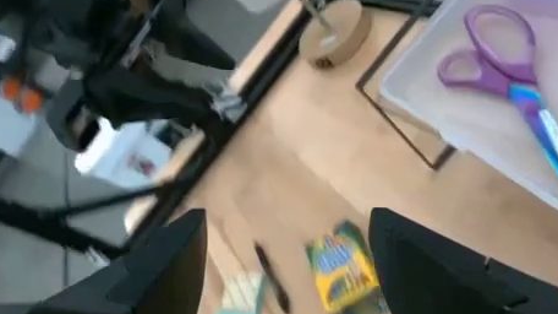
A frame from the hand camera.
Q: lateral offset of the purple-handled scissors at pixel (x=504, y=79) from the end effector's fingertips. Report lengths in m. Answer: right: 0.188 m
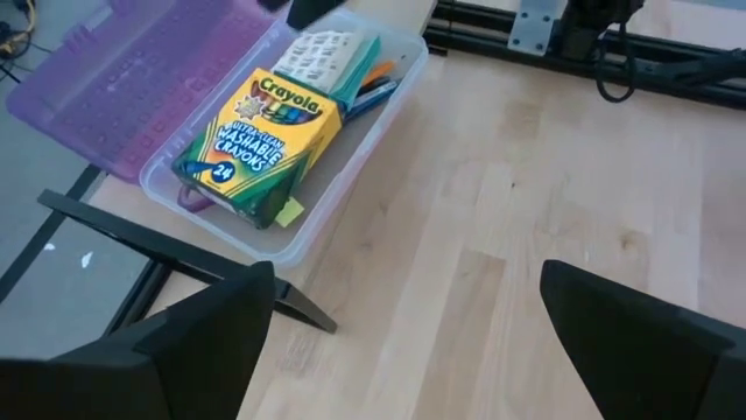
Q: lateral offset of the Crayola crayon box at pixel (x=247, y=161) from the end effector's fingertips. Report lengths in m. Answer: left: 0.095 m
